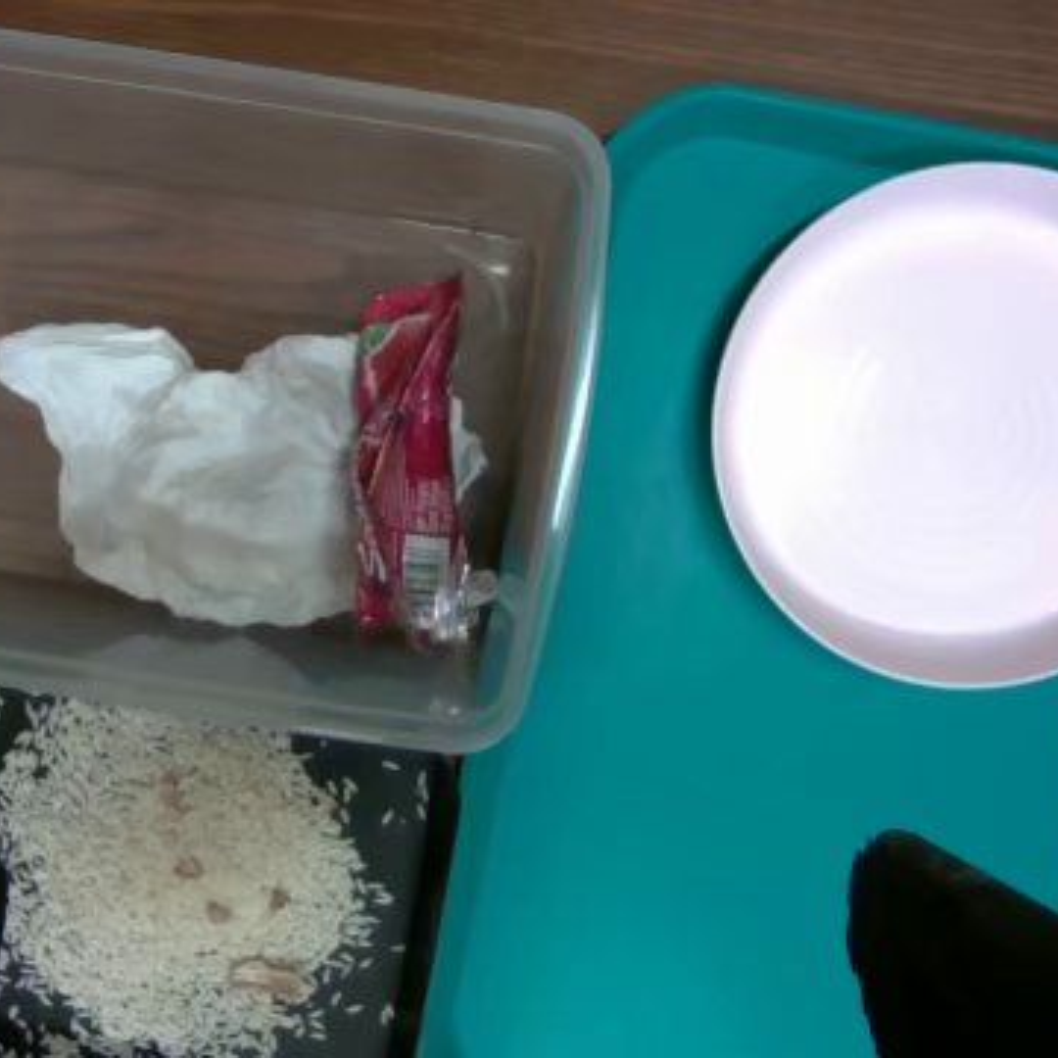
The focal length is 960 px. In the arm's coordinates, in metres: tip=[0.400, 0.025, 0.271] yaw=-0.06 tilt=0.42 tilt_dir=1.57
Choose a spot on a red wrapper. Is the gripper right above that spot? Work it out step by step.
Red wrapper: at (412, 556)
Going straight down, the gripper lands at: (447, 598)
Error right in the picture ≈ -0.012 m
Error up in the picture ≈ 0.014 m
Picture right, in the arm's axes = (cos(yaw), sin(yaw)) = (cos(-0.06), sin(-0.06)) = (0.998, -0.060)
Picture up, in the arm's axes = (-sin(yaw), cos(yaw)) = (0.060, 0.998)
Move = error right × picture right + error up × picture up = -0.012 × (0.998, -0.060) + 0.014 × (0.060, 0.998) = (-0.011, 0.015) m
Goal = tip + move = (0.400, 0.025) + (-0.011, 0.015) = (0.389, 0.040) m
Distance to move = √((-0.011)² + 0.015²) = 0.019 m
Lined up (within 0.02 m)? 0.019 < 0.02, so yes
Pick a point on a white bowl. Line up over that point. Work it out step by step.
White bowl: at (980, 430)
Going straight down, the gripper lands at: (447, 598)
Error right in the picture ≈ 0.200 m
Error up in the picture ≈ 0.062 m
Picture right, in the arm's axes = (cos(yaw), sin(yaw)) = (cos(-0.06), sin(-0.06)) = (0.998, -0.060)
Picture up, in the arm's axes = (-sin(yaw), cos(yaw)) = (0.060, 0.998)
Move = error right × picture right + error up × picture up = 0.200 × (0.998, -0.060) + 0.062 × (0.060, 0.998) = (0.203, 0.050) m
Goal = tip + move = (0.400, 0.025) + (0.203, 0.050) = (0.603, 0.075) m
Distance to move = √(0.203² + 0.050²) = 0.209 m
Lined up before moving (within 0.02 m)? 0.209 ≥ 0.02, so no
